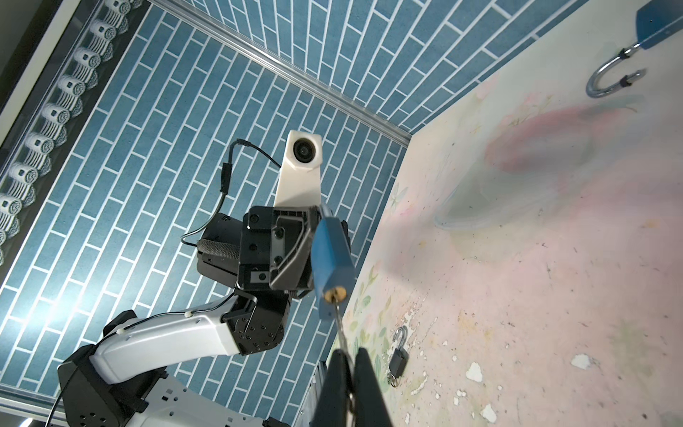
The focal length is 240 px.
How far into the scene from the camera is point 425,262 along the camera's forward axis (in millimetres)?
423

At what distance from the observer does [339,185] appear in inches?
30.46

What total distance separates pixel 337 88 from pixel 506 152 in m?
0.55

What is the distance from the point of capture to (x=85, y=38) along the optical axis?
630 mm

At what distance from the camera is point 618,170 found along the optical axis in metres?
0.21

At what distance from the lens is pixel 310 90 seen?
2.451 ft

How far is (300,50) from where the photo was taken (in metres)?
0.65

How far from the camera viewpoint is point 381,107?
73.4cm

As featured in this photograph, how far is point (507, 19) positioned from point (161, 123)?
32.22 inches

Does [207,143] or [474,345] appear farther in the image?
[207,143]

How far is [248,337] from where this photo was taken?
0.27 meters

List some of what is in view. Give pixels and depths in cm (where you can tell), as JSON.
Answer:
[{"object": "blue padlock", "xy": [331, 254], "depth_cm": 11.0}, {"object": "thin metal key", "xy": [340, 329]}]

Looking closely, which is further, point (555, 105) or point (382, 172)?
point (382, 172)

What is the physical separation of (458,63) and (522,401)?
532mm

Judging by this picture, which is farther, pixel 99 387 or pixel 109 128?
pixel 109 128

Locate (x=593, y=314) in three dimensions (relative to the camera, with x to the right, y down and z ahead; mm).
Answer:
(189, 65, 185)

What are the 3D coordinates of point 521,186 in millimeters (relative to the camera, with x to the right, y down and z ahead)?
(214, -43, 295)

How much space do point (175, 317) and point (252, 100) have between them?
628 mm
